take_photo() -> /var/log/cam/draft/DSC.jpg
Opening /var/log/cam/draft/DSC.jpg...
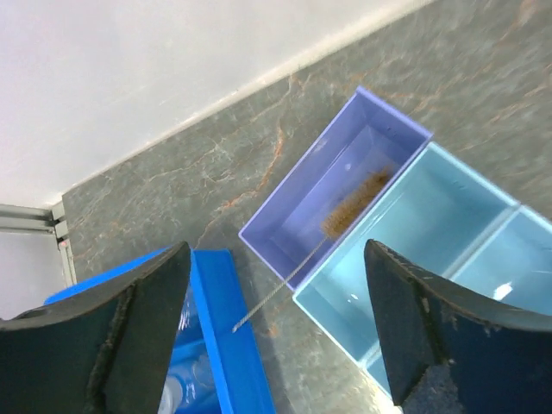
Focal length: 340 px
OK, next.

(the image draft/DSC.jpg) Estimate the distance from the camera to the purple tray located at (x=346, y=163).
35.1 cm

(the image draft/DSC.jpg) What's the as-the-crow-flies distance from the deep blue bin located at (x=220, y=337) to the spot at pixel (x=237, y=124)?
24.0 cm

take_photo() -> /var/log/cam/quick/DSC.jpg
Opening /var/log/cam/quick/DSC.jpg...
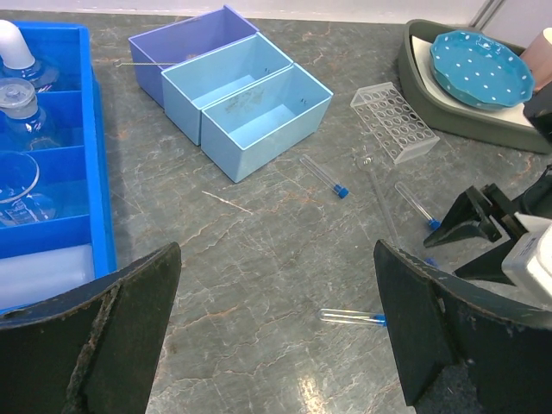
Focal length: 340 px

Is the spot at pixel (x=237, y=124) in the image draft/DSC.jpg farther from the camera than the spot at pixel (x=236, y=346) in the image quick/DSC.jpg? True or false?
True

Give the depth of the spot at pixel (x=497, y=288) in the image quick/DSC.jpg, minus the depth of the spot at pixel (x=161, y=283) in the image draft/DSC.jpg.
33.2 cm

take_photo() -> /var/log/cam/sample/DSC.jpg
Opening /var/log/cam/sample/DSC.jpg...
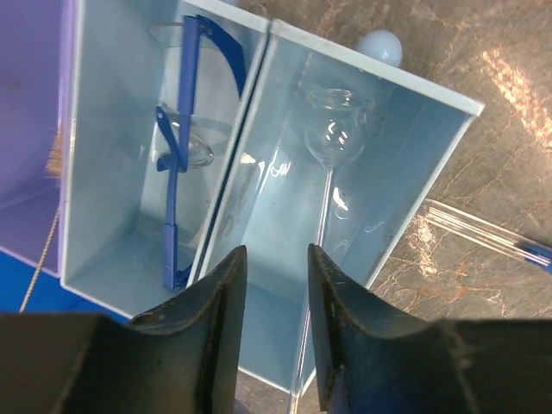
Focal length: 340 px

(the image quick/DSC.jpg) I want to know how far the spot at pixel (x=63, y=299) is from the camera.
8.7 cm

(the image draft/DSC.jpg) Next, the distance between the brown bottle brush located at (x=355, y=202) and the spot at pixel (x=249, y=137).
14.7 cm

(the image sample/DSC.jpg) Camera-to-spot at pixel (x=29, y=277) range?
25.4 cm

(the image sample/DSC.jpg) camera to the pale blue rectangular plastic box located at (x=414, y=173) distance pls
14.2 cm

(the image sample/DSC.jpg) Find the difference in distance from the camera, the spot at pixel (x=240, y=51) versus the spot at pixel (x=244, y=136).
3.8 cm

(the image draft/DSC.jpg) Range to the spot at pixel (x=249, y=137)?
39.8 cm

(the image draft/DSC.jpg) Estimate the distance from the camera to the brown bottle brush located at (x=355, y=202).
34.4 cm

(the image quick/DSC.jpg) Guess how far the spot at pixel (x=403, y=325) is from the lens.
11.5 cm

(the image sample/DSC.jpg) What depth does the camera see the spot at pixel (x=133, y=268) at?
21.9 cm

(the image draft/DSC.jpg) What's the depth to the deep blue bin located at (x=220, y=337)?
29.8 cm

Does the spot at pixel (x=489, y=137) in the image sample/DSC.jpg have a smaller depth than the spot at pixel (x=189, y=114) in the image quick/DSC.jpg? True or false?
True

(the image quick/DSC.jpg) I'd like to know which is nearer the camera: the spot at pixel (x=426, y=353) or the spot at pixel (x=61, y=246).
The spot at pixel (x=426, y=353)

